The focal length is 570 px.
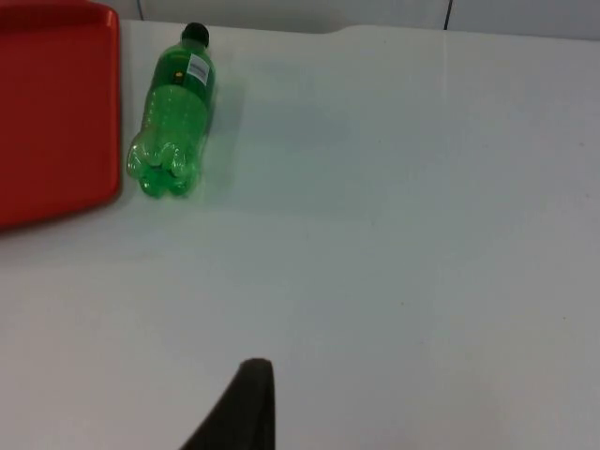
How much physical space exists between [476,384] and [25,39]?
0.639 metres

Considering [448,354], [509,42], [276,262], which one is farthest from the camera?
[509,42]

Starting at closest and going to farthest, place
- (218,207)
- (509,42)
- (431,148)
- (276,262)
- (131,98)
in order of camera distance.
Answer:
(276,262) → (218,207) → (431,148) → (131,98) → (509,42)

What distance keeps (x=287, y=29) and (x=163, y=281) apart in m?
0.417

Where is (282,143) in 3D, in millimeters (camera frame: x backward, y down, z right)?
(-571, -98, -16)

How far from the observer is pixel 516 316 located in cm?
44.0

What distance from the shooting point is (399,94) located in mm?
620

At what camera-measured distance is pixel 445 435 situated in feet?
1.254

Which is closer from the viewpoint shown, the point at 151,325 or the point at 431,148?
the point at 151,325

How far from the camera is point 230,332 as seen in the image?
1.423 ft

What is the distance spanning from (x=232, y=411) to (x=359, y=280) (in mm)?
376

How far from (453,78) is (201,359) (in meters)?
0.421

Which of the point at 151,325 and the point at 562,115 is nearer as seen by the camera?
the point at 151,325

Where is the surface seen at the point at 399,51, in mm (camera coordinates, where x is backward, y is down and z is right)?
(-673, -223, 118)

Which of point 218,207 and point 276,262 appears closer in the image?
point 276,262

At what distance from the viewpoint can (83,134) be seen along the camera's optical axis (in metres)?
0.583

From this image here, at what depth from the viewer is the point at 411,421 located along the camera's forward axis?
38.8 centimetres

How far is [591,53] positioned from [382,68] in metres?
0.244

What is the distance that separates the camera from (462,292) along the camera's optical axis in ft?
1.490

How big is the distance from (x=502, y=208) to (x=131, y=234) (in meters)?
0.327

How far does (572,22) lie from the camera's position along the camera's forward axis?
0.672m

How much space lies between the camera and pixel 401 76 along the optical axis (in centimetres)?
64.0

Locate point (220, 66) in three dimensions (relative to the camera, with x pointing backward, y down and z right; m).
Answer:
(-0.658, -0.201, -0.089)
